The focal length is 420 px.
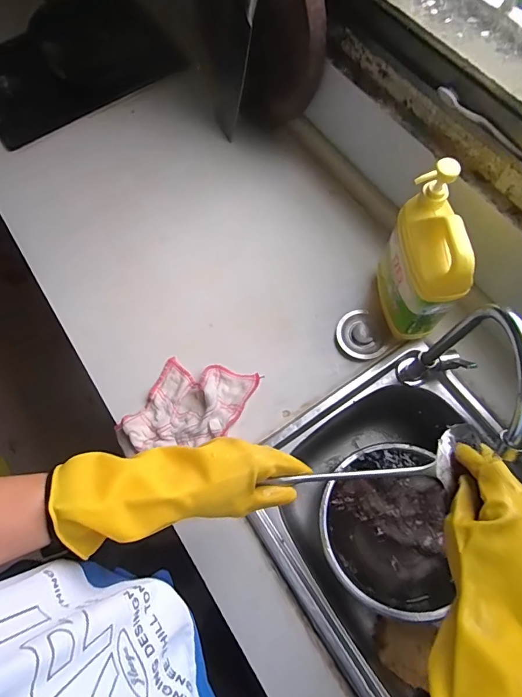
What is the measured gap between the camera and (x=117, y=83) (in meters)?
0.907

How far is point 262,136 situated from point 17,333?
145.9cm

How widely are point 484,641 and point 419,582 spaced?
0.380 m

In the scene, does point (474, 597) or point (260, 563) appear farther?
point (260, 563)

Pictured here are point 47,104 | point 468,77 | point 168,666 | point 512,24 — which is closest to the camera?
point 168,666

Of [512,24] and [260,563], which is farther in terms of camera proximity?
[512,24]

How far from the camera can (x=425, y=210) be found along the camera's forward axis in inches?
21.26

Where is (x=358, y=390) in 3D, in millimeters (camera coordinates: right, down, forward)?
(152, 66, 660)

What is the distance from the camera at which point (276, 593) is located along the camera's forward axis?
556 millimetres

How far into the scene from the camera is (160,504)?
38.3cm

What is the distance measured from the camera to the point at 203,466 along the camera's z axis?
407 millimetres

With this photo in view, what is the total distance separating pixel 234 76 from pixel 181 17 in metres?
0.154

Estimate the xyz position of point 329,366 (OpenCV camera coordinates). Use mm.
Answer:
(108, 29, 667)

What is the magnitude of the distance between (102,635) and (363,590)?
46.7 cm

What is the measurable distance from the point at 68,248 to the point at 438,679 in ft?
3.176

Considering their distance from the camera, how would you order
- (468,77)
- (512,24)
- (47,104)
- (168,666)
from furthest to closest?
(47,104) > (512,24) > (468,77) > (168,666)

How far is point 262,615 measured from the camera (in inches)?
21.54

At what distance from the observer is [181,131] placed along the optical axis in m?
0.900

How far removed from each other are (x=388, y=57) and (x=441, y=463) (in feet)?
1.804

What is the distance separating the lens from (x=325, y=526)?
2.224 ft

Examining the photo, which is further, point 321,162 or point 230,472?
point 321,162

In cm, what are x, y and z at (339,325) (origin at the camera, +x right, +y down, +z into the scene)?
(12.7, -3.7, 68.1)

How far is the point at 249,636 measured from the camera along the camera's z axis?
540mm
